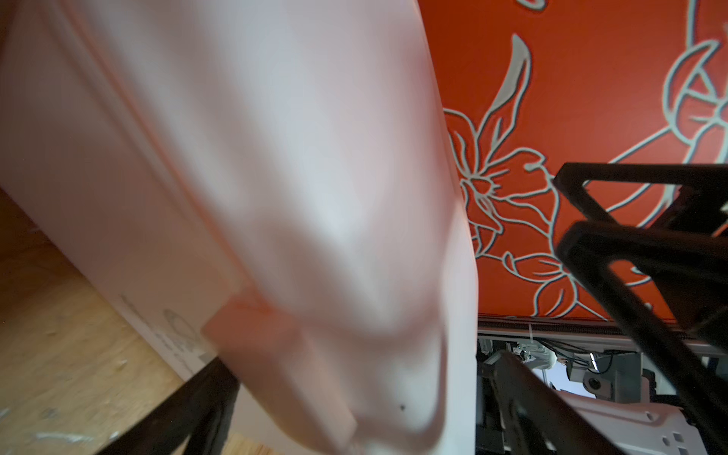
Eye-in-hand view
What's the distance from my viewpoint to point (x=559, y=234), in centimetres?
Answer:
About 45.4 centimetres.
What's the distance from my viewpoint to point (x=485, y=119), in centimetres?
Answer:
About 40.7 centimetres.
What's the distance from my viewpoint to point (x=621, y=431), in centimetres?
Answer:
About 27.2 centimetres.
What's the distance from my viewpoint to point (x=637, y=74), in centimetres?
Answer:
About 32.1 centimetres.
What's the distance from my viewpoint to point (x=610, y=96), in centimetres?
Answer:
About 34.0 centimetres.
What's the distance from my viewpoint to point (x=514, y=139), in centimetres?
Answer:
About 40.6 centimetres.
